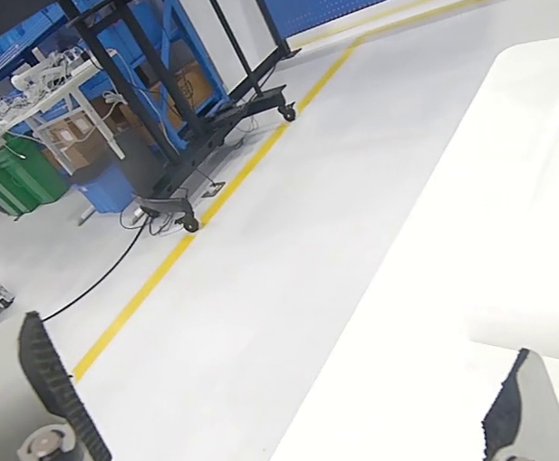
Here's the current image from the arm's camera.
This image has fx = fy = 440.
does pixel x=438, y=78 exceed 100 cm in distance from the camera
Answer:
yep
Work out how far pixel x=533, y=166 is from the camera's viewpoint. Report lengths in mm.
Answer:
387
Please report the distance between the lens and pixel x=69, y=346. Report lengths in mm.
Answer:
1845
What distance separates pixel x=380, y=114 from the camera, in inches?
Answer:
87.7
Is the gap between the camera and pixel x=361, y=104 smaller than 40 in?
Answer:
nope
